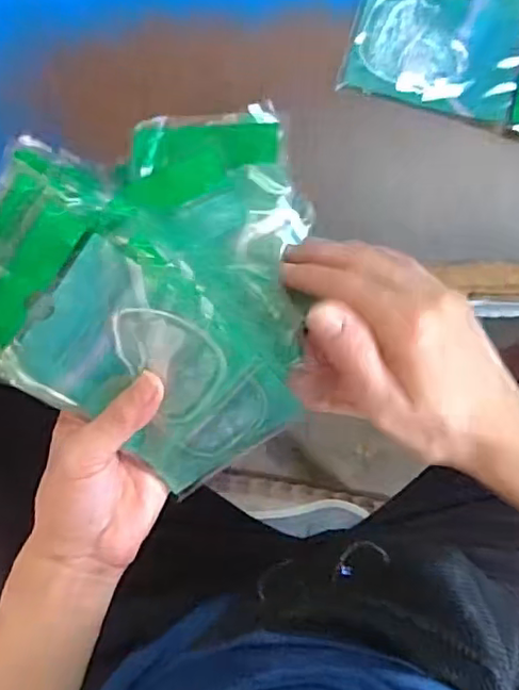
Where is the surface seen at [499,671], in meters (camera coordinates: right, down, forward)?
(0.161, 0.219, 0.424)

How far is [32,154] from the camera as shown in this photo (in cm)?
33.5

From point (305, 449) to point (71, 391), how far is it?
78.5 centimetres

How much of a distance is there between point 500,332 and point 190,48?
624mm

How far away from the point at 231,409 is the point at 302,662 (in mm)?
179

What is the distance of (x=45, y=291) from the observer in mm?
331

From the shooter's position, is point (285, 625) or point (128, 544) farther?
point (285, 625)

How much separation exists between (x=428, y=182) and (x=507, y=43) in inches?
4.20

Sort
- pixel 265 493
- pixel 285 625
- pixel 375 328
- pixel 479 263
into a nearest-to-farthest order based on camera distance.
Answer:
pixel 375 328 < pixel 479 263 < pixel 285 625 < pixel 265 493

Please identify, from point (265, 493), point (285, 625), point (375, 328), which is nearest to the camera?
point (375, 328)

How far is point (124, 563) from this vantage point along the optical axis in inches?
14.97

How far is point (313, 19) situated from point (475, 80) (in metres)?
0.111

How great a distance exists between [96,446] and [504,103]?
1.077 feet

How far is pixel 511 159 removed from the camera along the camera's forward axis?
1.344ft

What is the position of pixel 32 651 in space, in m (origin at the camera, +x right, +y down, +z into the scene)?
(-0.129, 0.175, 0.359)

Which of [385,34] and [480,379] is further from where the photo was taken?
[385,34]

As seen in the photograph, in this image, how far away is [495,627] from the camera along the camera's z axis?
46.0 cm

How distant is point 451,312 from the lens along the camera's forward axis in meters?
0.324

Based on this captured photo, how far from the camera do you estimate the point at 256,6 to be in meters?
0.420

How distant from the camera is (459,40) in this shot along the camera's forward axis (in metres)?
0.423

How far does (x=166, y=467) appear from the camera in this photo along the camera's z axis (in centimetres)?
37.8

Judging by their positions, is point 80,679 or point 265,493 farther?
point 265,493

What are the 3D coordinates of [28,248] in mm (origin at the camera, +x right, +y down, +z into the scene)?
(-115, -48, 320)
